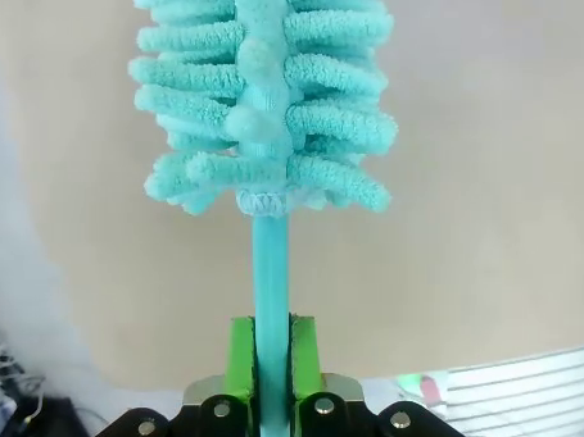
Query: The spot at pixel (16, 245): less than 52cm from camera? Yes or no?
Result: No.
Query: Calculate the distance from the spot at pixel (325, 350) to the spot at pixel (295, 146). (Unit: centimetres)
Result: About 24.8cm.
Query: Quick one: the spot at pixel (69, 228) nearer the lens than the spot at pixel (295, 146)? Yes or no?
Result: No.
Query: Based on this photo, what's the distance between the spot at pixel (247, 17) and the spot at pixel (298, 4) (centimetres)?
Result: About 1.6cm.
